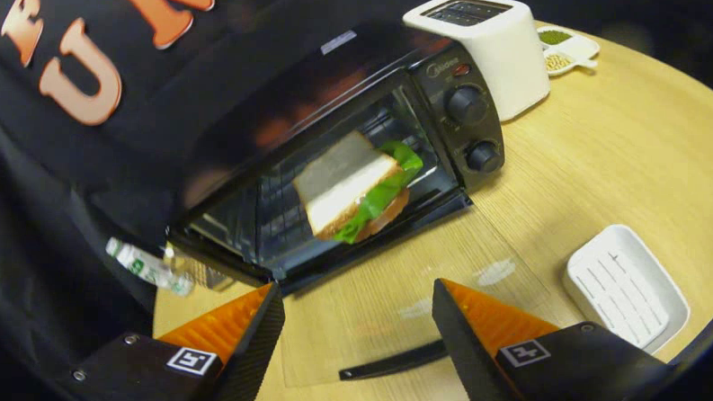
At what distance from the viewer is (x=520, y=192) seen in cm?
29.4

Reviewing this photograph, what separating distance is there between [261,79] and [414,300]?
61.6 centimetres

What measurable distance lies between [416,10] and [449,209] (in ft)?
1.21

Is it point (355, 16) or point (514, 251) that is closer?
point (514, 251)

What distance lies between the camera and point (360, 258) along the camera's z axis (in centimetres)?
32.5

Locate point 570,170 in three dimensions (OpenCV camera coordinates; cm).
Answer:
(24.7, -3.1, 27.4)

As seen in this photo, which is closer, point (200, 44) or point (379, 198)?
point (379, 198)

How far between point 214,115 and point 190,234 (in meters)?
0.53

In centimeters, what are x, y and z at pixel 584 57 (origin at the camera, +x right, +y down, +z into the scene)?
(39.4, -26.0, 32.6)

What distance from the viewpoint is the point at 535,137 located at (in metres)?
0.32

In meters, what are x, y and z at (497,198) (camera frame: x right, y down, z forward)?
(0.158, 0.001, 0.305)

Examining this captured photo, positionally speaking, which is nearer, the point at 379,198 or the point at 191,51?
the point at 379,198

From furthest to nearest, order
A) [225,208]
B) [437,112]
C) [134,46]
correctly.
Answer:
[134,46], [225,208], [437,112]

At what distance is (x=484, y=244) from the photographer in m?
0.28

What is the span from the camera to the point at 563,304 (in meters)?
0.20

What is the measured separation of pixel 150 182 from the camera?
30.31 inches

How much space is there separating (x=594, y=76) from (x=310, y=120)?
46.1 cm

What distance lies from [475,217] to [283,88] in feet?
0.88

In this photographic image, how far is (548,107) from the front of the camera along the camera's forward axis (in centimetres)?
33.7

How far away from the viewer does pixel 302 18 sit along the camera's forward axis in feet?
1.69

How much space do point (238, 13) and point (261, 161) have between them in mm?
518

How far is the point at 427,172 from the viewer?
292mm

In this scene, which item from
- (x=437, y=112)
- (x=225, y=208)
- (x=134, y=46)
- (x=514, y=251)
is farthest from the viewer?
(x=134, y=46)
